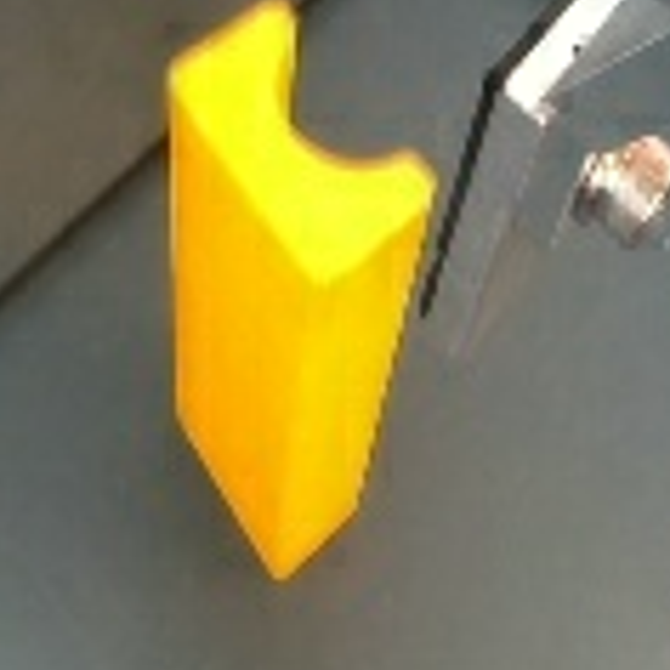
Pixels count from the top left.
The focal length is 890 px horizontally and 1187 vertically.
Operator: Need to know if the surface at (553,133) is further from the camera than the surface at (241,570).
Robot: no
Operator: What's the range from the camera to the surface at (70,246), in mm? Digits only.
Robot: 270
Operator: Any idea how far the surface at (178,445) is from the surface at (70,246), in mm? Digits only.
Robot: 63
Operator: How far does the surface at (542,275) lie from the point of view of this shot, in mm? Digits only.
Robot: 287
Operator: What is the distance between the camera and the surface at (178,445), in mm? Digits only.
Robot: 247
Operator: How distant is the surface at (655,644) from the surface at (553,133), in mm? Digits only.
Robot: 163
